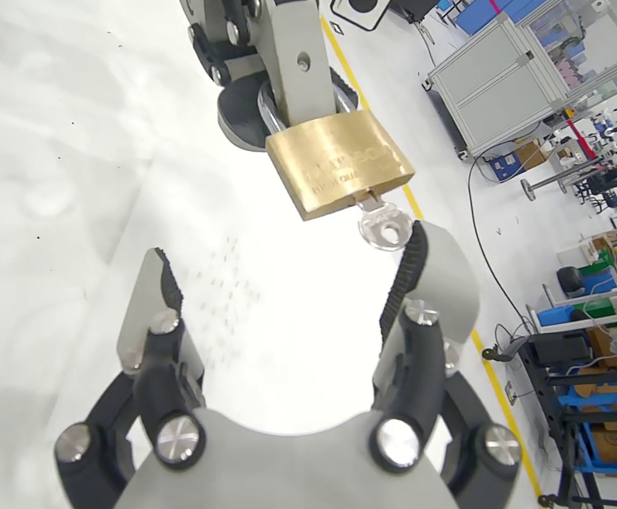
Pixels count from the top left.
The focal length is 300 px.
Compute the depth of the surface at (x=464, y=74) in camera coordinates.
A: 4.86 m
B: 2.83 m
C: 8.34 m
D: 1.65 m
B
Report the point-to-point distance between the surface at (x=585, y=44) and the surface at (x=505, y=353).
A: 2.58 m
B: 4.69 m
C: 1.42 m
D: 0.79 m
A
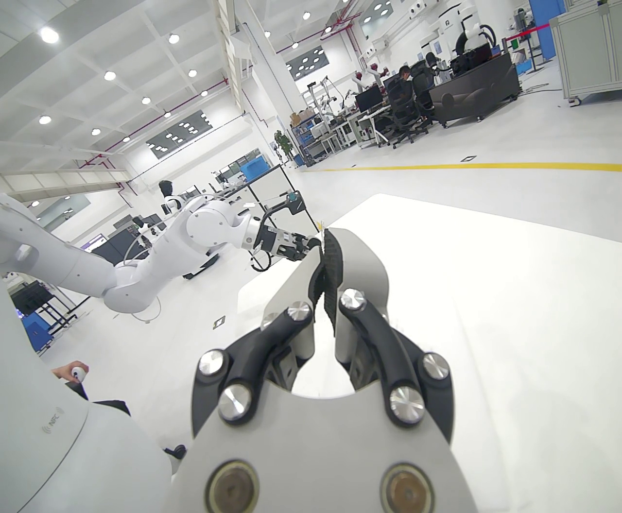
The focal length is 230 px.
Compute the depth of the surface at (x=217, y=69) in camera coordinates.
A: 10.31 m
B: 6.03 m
B
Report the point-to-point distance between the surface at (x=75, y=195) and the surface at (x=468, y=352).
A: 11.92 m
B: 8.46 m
B
